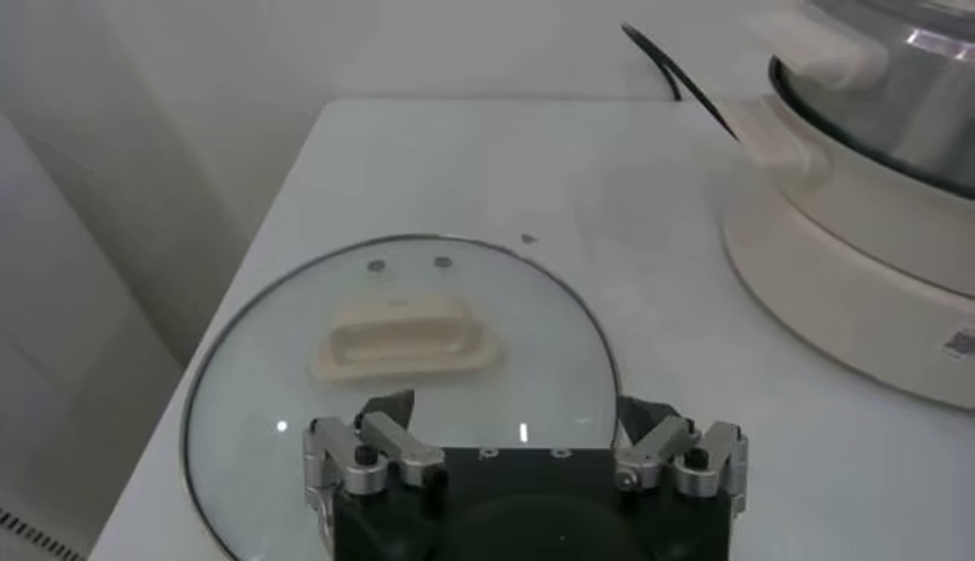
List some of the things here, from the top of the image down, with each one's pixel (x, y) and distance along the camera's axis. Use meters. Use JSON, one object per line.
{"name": "black power cord", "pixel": [671, 70], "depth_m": 0.618}
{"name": "glass pot lid", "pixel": [914, 119], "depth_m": 0.259}
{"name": "glass pot lid", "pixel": [495, 349], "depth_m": 0.323}

